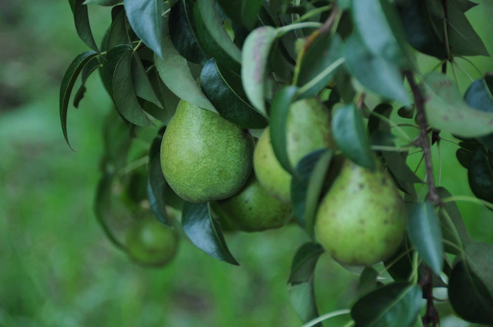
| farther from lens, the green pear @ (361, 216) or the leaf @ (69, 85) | The leaf. |
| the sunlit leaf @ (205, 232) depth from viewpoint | 0.769 m. |
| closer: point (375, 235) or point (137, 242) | Point (375, 235). |
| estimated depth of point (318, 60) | 0.590 m. |
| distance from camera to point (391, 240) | 0.581 m. |
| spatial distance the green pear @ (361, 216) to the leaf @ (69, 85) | 0.299 m. |
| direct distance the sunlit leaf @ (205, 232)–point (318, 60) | 0.236 m. |
